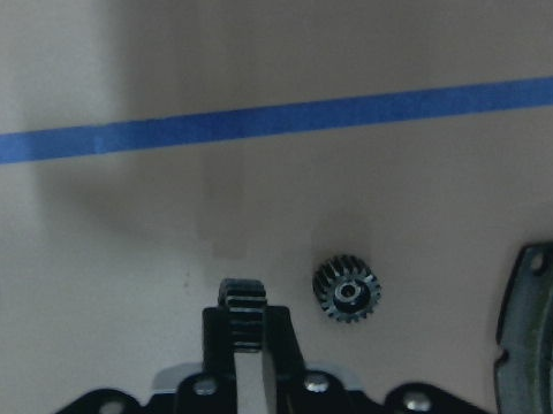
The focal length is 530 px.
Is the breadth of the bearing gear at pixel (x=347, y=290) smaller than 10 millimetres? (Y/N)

N

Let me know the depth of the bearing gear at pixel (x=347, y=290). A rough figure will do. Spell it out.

one hundred eighty-nine millimetres

